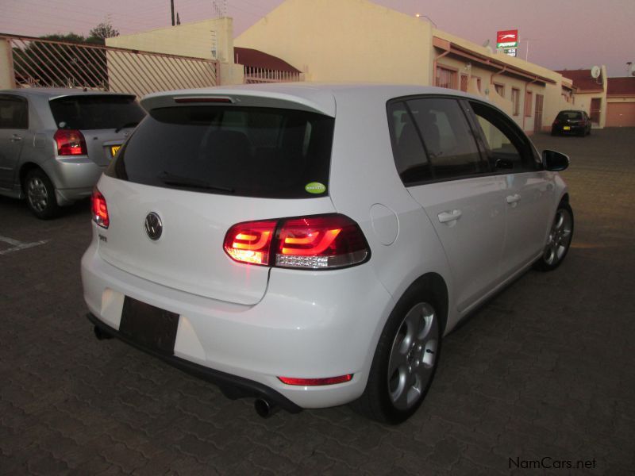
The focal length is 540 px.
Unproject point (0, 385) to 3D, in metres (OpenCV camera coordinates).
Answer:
(-1.79, 0.83, 3.06)

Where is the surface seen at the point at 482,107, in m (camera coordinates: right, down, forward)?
(1.15, -0.91, 3.77)

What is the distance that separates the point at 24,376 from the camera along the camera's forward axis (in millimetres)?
3158

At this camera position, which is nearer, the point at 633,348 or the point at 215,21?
the point at 633,348

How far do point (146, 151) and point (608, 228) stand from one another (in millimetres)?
6329

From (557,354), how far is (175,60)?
12.8 metres

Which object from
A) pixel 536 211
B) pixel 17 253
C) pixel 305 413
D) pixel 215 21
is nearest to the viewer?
pixel 305 413

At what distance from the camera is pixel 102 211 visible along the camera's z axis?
2818 millimetres

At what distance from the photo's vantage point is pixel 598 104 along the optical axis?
5309 centimetres

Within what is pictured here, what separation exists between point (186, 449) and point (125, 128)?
17.4 ft

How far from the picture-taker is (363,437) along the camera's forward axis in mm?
2613

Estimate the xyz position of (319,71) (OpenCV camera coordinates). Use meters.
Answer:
(0.07, -6.12, 19.97)

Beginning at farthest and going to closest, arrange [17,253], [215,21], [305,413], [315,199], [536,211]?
[215,21] → [17,253] → [536,211] → [305,413] → [315,199]

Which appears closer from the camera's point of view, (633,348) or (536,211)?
(633,348)

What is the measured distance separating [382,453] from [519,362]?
4.22ft

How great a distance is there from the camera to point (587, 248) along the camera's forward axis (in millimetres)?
6004

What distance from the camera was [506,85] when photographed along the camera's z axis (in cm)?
2777

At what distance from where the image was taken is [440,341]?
295 cm

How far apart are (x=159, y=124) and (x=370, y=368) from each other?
164 cm

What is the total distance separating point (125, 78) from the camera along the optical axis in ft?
44.2

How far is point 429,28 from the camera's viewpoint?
1741 cm

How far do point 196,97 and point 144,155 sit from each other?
0.41 metres
